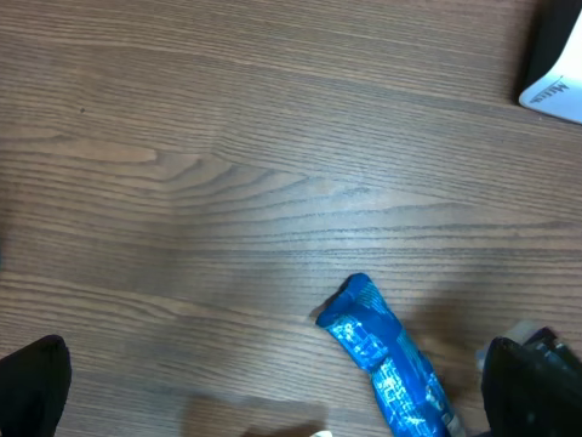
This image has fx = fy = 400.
Query: How far does the blue packet seen at x=360, y=321 sit to either side of the jaws? No need to be exact.
Result: 7 cm to the right
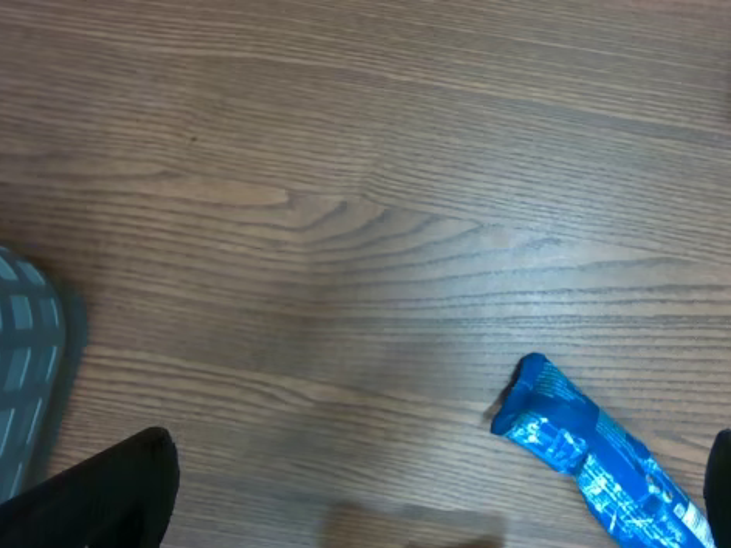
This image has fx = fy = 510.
Query: How far does the blue packet seen at x=552, y=420 sit to either side of the jaws? No need to be exact.
Result: 7 cm to the right
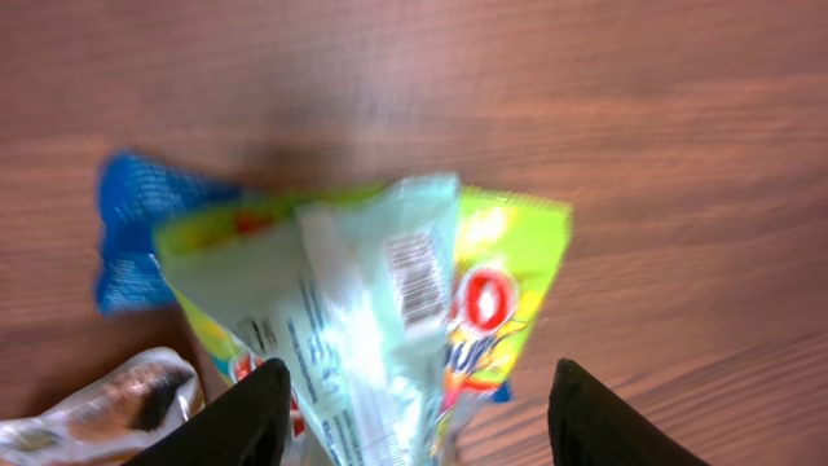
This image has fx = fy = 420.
Query: How far does the teal packet seen at x=326, y=289 sit to either side of the jaws? No need to be exact.
Result: 2 cm to the left
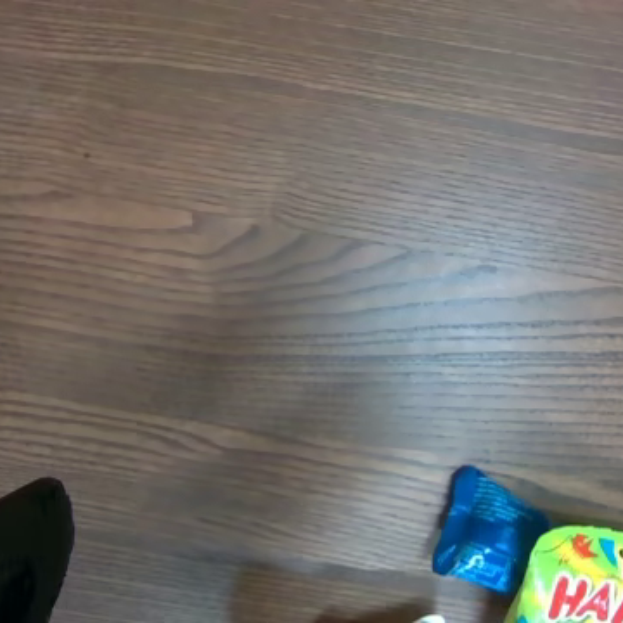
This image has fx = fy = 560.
Query: How far does the blue packet seen at x=494, y=526 sit to either side of the jaws? No need to be exact.
Result: 8 cm to the right
